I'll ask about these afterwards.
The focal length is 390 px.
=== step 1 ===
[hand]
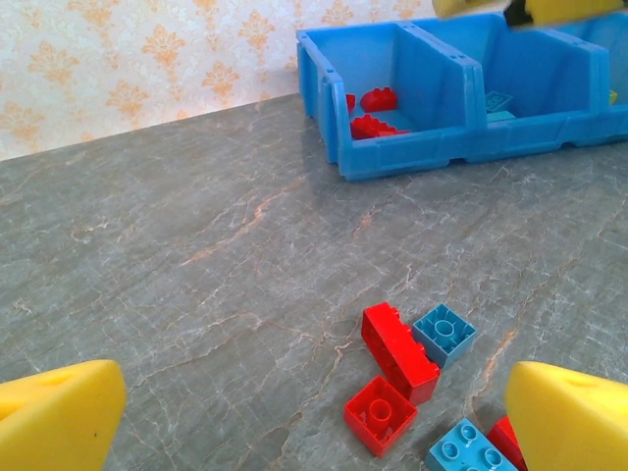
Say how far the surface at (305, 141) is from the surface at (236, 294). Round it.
27 centimeters

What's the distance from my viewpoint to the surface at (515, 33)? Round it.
53 centimeters

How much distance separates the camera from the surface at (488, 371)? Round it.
27 centimeters

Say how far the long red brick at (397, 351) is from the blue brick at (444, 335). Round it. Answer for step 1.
4 centimeters

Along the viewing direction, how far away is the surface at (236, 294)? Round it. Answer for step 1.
33 centimeters

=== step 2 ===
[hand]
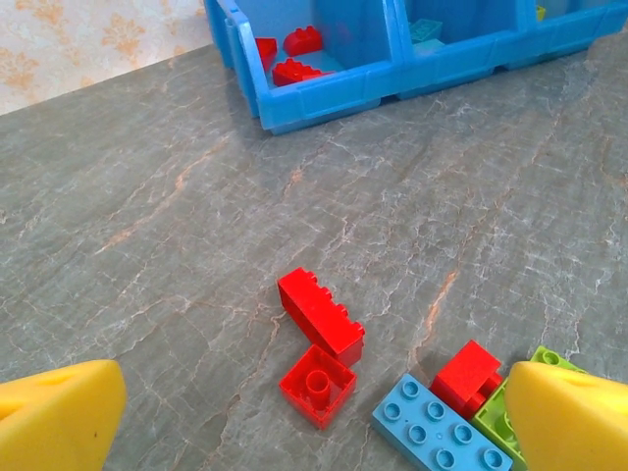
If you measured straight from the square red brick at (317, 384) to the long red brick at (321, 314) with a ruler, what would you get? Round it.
4 centimeters

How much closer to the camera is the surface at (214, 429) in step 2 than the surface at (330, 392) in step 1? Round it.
4 centimeters

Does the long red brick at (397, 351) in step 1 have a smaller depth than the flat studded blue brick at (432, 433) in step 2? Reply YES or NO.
NO

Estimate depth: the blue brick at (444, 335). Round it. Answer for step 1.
26 centimeters

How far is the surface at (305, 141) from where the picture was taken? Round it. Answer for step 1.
52 centimeters

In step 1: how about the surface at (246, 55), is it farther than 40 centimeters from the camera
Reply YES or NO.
YES

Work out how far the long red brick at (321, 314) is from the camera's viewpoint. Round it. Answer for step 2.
23 centimeters

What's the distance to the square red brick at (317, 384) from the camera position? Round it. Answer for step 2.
22 centimeters

